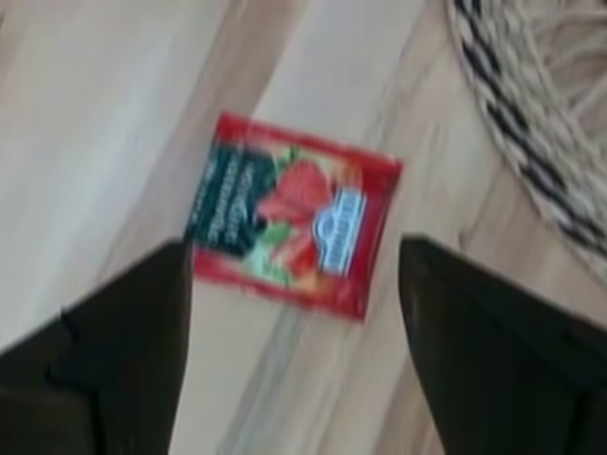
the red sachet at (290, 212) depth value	242 mm.
